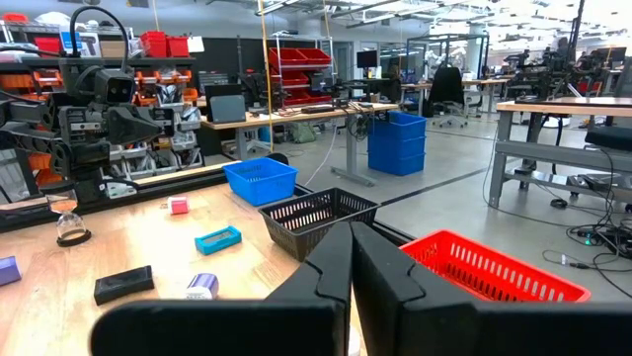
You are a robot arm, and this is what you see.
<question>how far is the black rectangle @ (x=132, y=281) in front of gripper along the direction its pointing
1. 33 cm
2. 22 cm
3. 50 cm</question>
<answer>2</answer>
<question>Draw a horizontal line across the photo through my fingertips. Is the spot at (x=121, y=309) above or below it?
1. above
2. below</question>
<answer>2</answer>
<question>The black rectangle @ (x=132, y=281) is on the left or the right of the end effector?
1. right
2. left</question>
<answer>2</answer>
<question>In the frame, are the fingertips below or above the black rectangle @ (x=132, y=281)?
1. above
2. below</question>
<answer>1</answer>
